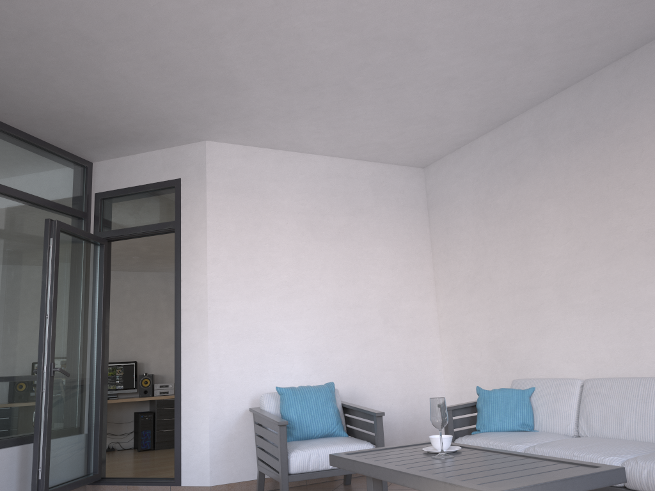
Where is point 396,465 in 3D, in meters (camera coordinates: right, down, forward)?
(0.32, 1.03, 2.65)

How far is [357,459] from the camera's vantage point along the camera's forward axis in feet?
9.27

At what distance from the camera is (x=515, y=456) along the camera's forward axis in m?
2.72

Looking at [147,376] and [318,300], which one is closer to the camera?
[318,300]

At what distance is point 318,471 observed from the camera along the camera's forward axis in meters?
3.86

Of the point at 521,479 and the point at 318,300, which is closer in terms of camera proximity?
the point at 521,479

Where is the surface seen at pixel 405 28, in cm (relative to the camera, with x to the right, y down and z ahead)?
(47, -131, 342)

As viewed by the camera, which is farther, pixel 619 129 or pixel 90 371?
pixel 90 371

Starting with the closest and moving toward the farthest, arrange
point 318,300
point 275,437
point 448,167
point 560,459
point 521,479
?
1. point 521,479
2. point 560,459
3. point 275,437
4. point 318,300
5. point 448,167

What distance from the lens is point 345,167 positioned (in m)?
5.47

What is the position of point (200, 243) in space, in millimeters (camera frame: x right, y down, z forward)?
(-1057, -13, 4723)

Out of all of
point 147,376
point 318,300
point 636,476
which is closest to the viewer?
point 636,476

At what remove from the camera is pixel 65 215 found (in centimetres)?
488

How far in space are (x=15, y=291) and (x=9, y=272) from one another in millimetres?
155

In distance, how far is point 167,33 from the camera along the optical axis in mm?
3332

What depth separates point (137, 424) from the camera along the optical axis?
8.26m

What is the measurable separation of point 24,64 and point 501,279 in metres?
3.89

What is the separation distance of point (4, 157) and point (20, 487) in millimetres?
2441

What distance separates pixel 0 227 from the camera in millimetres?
4232

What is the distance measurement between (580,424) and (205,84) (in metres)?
3.41

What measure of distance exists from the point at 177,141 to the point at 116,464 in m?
4.40

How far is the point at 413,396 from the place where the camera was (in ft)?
17.3

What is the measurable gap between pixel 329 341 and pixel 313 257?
758 mm
